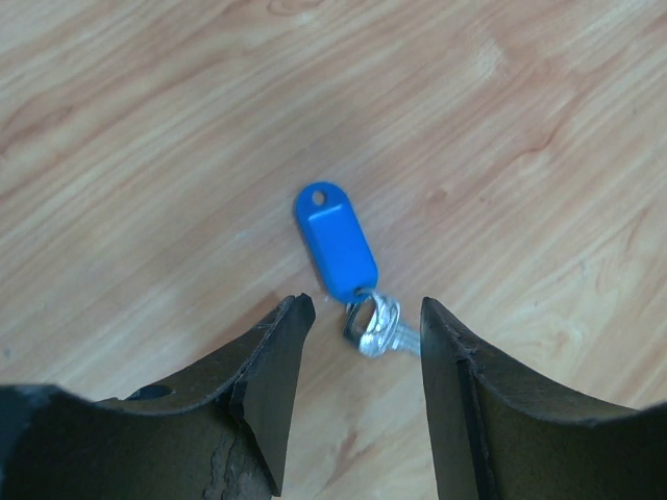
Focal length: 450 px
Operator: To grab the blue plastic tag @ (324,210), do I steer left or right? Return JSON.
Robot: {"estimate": "left"}
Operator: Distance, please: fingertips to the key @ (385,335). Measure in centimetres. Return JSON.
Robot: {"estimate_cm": 3.5}
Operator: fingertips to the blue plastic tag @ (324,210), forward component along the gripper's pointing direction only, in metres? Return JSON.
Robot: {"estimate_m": 0.041}
